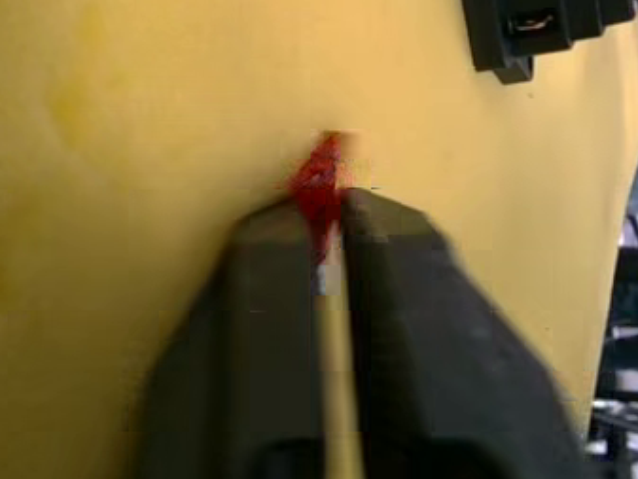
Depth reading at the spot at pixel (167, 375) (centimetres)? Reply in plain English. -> It's roughly 7.4 cm from the lens.
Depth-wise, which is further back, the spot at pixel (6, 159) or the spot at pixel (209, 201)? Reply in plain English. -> The spot at pixel (209, 201), by depth.
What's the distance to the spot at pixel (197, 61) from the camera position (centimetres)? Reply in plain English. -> 8.6 cm, roughly.
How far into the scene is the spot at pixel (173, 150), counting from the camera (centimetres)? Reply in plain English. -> 8.3 cm or so.
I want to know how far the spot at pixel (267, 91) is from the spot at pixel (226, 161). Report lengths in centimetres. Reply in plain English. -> Somewhere around 1.4 cm.
